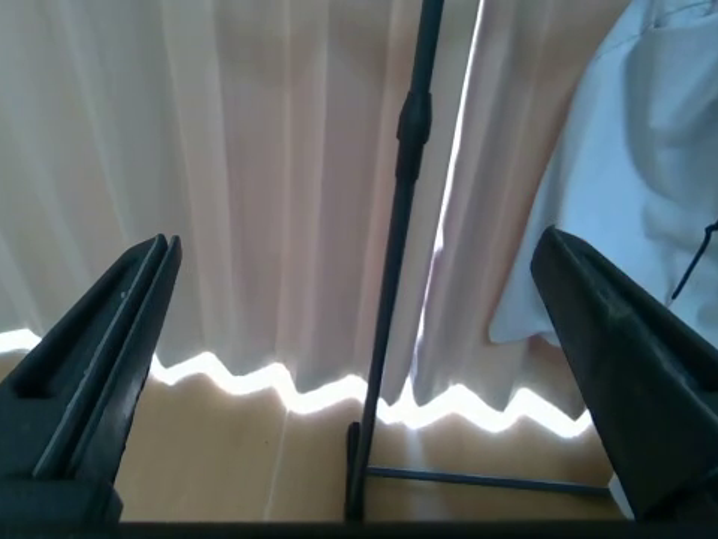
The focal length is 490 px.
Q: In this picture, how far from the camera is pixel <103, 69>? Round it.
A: approximately 74 cm
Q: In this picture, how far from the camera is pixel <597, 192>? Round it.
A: approximately 68 cm
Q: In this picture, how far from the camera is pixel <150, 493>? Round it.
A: approximately 97 cm
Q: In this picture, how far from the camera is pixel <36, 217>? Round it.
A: approximately 94 cm
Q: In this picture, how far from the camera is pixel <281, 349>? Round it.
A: approximately 117 cm
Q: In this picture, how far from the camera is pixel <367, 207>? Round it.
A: approximately 89 cm
